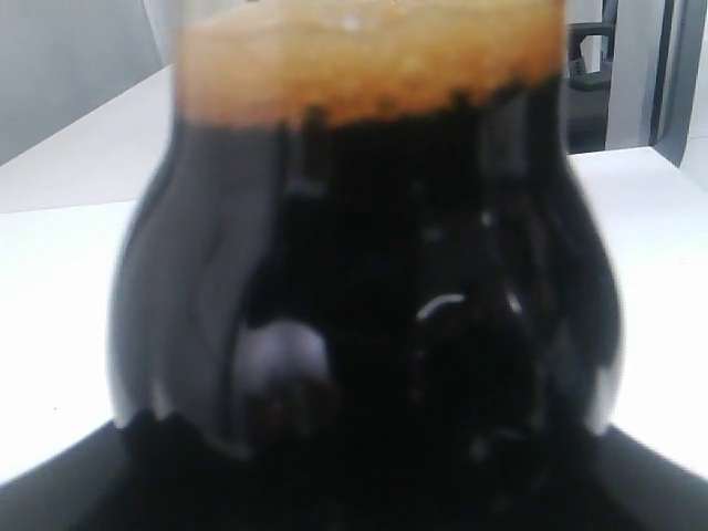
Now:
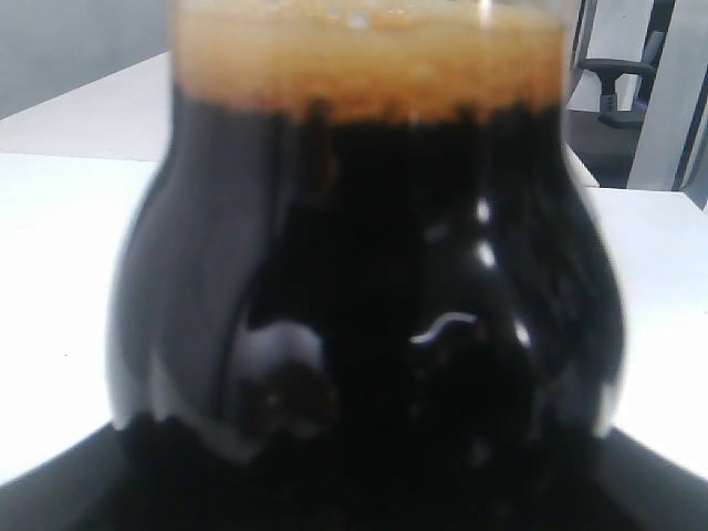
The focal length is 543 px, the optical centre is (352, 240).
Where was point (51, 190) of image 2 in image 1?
[39, 244]
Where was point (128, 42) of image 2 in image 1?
[96, 83]
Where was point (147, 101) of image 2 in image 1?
[122, 139]
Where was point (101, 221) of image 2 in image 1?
[92, 267]
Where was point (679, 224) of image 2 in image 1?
[657, 178]
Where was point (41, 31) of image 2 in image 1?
[8, 86]
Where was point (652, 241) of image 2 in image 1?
[632, 200]
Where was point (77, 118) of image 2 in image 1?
[55, 168]
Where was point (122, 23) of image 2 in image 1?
[86, 65]
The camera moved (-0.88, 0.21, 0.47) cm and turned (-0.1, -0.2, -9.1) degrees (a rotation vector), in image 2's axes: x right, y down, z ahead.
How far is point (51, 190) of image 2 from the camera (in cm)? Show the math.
Match in image 1: (39, 244)
Lens distortion: small
With the camera's turn undone = (39, 244) rotated by (0.1, 0.2, 9.1) degrees = (45, 194)
Disparity in x = 45 - 51 = -6 px, too small to triangulate
Depth by eye: about 49.6 cm
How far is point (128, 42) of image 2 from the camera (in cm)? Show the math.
Match in image 1: (96, 83)
Lens distortion: small
With the camera's turn undone = (96, 83) rotated by (0.1, 0.2, 9.1) degrees = (126, 44)
Disparity in x = 126 - 128 = -2 px, too small to triangulate
Depth by eye: about 151.8 cm
